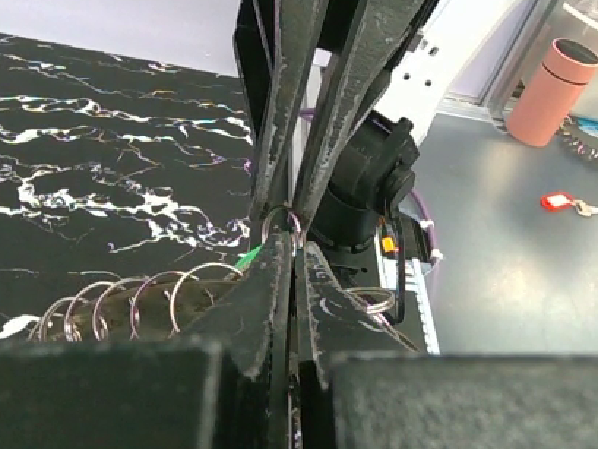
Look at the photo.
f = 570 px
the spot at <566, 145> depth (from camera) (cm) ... 79.5
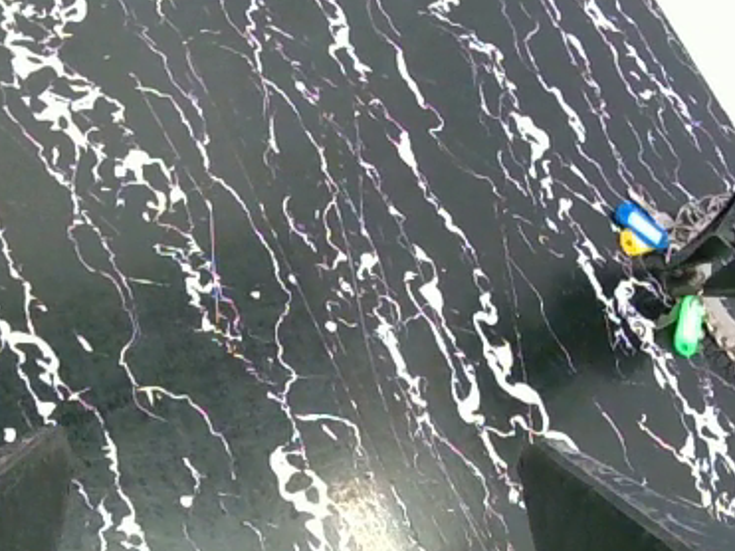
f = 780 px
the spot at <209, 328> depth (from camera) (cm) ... 41.9
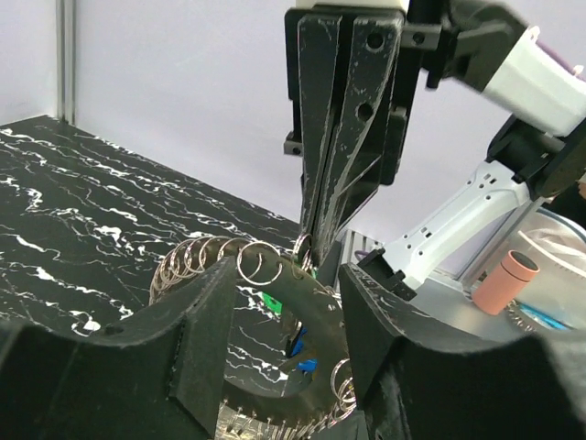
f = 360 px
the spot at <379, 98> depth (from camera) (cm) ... 17.7
